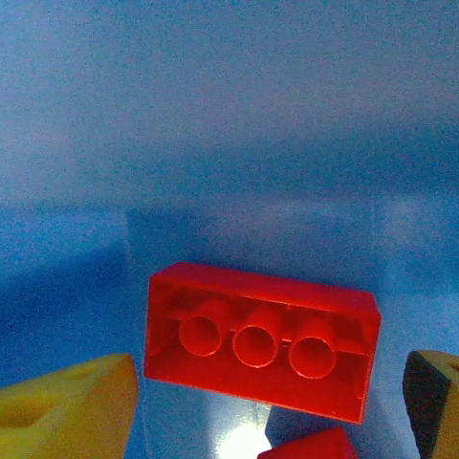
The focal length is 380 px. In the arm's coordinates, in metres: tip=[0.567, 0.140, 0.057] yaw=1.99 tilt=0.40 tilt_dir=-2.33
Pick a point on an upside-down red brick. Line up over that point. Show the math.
Upside-down red brick: at (262, 339)
Spot straight below the gripper: (277, 353)
Gap right in the image ~ -0.006 m
Gap up in the image ~ 0.002 m
Image right, in the arm's axes = (cos(yaw), sin(yaw)) = (cos(1.99), sin(1.99)) = (-0.407, 0.913)
Image up, in the arm's axes = (-sin(yaw), cos(yaw)) = (-0.913, -0.407)
Move = gap right * image right + gap up * image up = -0.006 * (-0.407, 0.913) + 0.002 * (-0.913, -0.407) = (0.001, -0.006) m
Target = tip + move = (0.567, 0.140) + (0.001, -0.006) = (0.568, 0.134) m
Distance to move = sqrt(0.001**2 + (-0.006)**2) = 0.006 m
Lined up before the move (within 0.02 m)? 0.006 < 0.02, so yes
